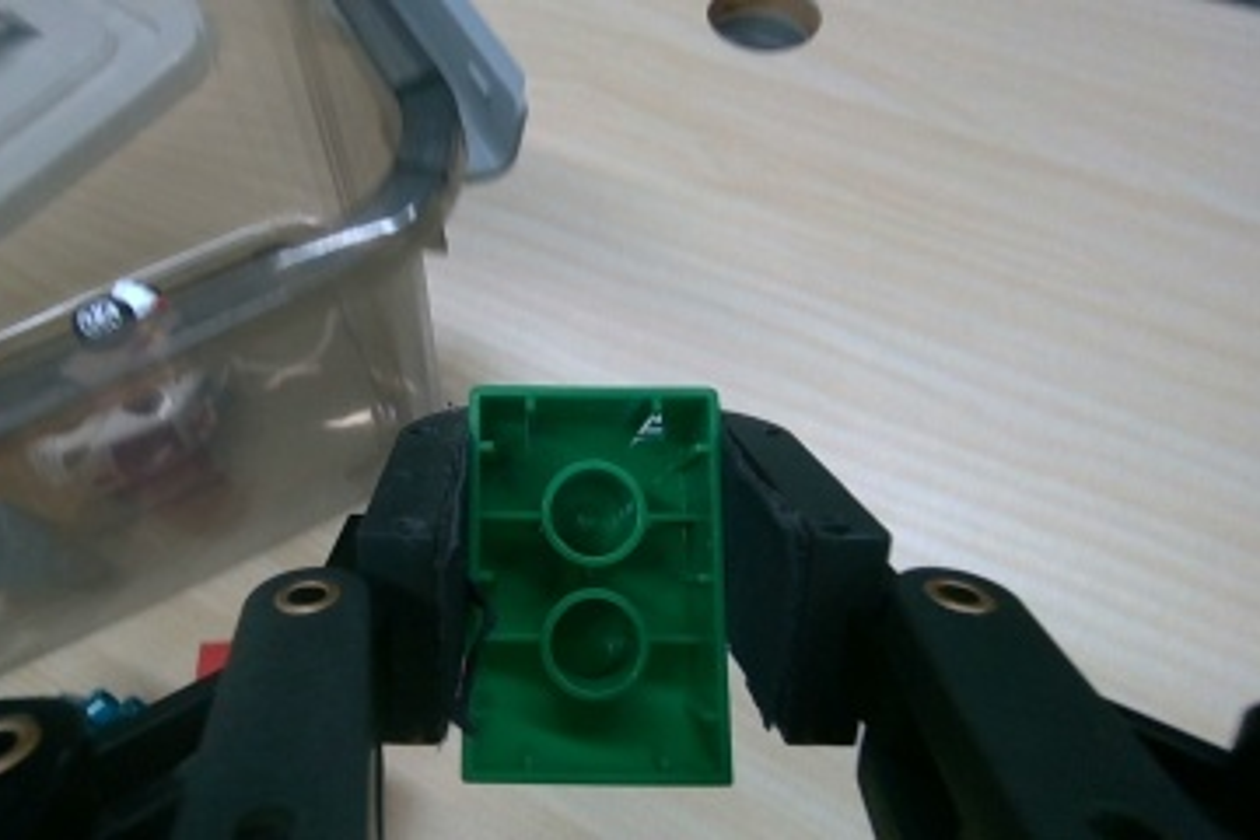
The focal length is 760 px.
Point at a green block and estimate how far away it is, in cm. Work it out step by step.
Pixel: (600, 708)
Opposite edges: (596, 390), (596, 782)
Apparent span = 782 - 390 = 392 px
Real span ~ 4.5 cm
Depth = focal length * real span / apparent span = 760 * 4.5 / 392 = 8.7 cm
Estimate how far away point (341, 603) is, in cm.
6.7
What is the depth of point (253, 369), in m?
0.151
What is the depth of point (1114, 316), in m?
0.261
